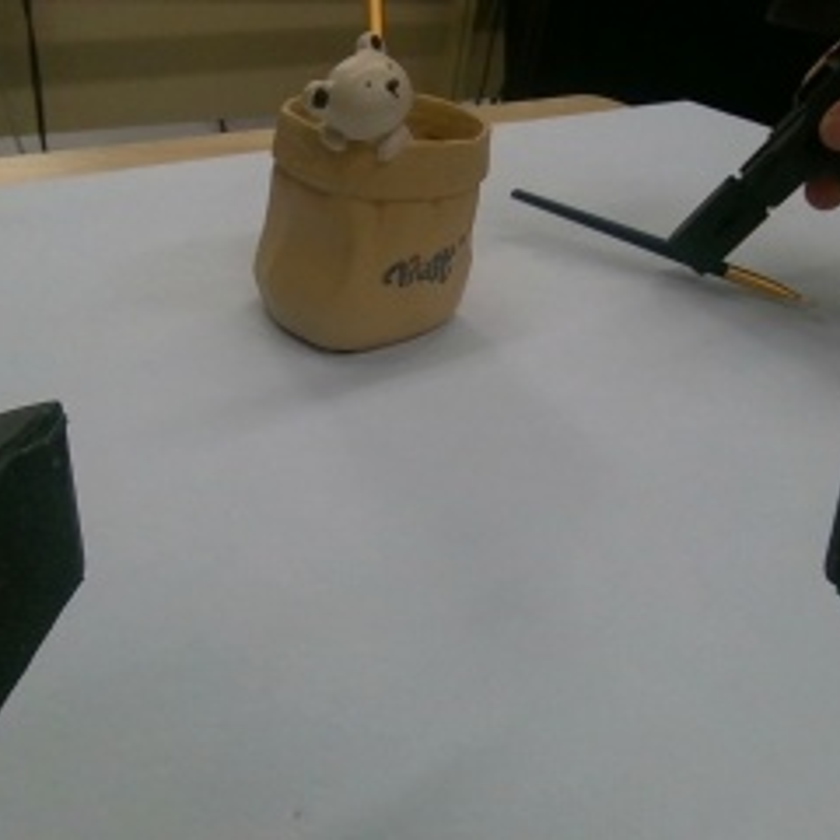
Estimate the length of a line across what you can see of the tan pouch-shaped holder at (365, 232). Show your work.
Physical size ≈ 7.6 cm
Edge pixels: (267, 206), (472, 236)
Size in pixels = √((472 − 267)² + (236 − 206)²) = 207 px
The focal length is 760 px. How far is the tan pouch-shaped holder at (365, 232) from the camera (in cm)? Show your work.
Distance = focal length × physical size ÷ size in pixels = 760 × 7.6 ÷ 207 = 27.9 cm
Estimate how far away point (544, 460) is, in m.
0.245
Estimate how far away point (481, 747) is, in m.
0.164
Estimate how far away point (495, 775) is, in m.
0.160
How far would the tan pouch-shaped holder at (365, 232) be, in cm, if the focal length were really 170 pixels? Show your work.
Distance = focal length × physical size ÷ size in pixels = 170 × 7.6 ÷ 207 = 6.2 cm
